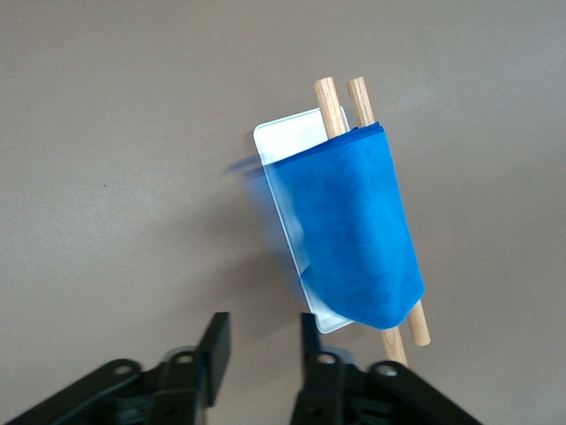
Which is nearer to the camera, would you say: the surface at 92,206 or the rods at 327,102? The rods at 327,102.
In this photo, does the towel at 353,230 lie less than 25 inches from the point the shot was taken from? Yep.
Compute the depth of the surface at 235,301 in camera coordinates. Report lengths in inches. 14.6 inches.
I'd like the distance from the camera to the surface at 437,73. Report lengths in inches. 16.6 inches.
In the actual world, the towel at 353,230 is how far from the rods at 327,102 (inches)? 3.8 inches.
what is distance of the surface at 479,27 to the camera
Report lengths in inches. 17.1 inches.
